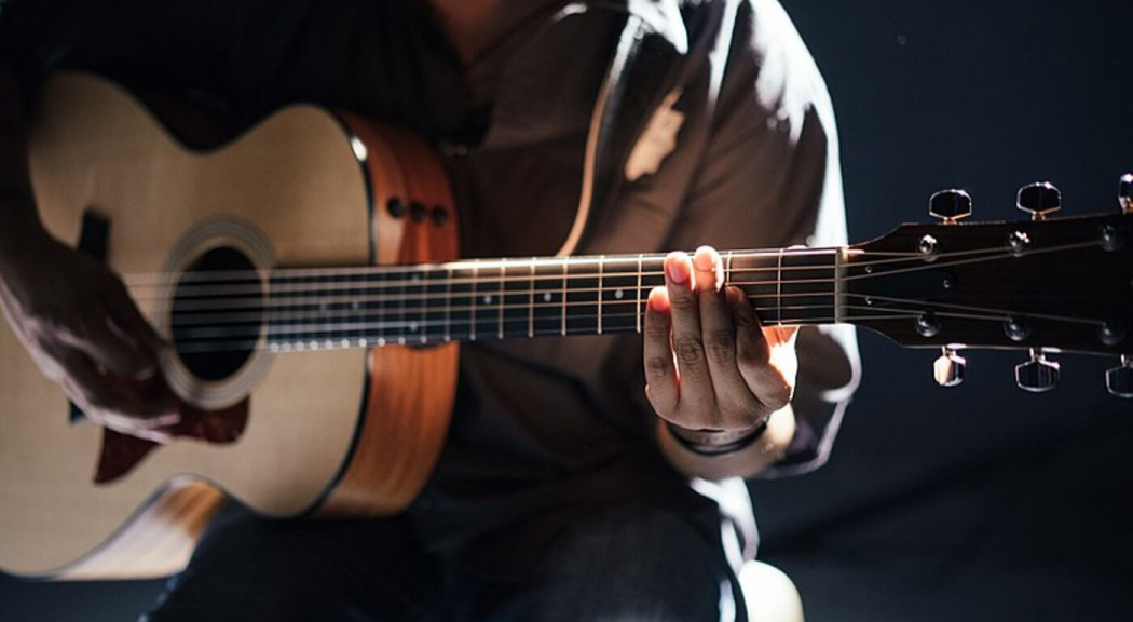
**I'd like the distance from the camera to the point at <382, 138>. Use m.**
1.30m

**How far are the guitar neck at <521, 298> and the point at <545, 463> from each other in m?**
0.17m

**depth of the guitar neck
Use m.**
1.18m

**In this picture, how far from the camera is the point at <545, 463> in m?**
1.30m

